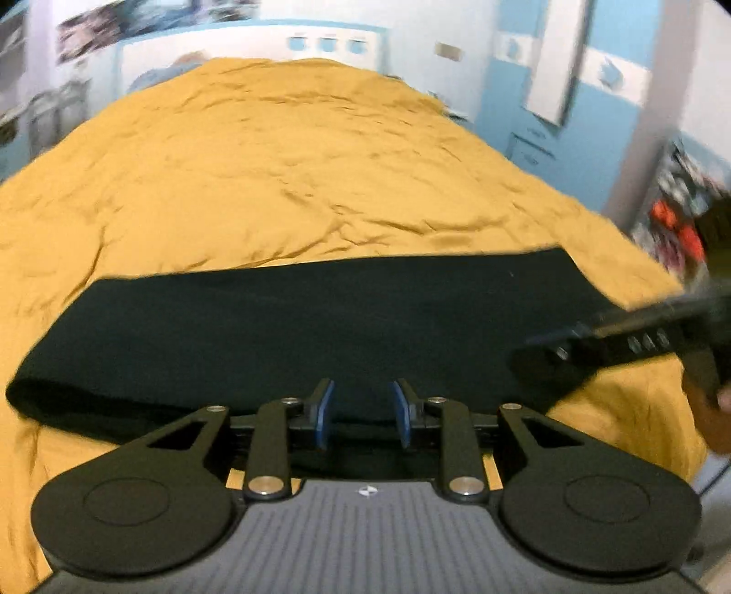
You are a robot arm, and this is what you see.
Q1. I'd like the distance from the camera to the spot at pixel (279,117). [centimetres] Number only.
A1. 92.2

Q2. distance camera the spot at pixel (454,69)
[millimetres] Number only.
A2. 1764

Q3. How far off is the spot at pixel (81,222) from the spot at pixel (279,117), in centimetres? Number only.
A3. 72.8

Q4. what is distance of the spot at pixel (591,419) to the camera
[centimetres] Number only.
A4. 21.1

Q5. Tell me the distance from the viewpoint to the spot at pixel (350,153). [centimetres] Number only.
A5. 66.4

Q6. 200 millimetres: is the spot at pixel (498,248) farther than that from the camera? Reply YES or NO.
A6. YES

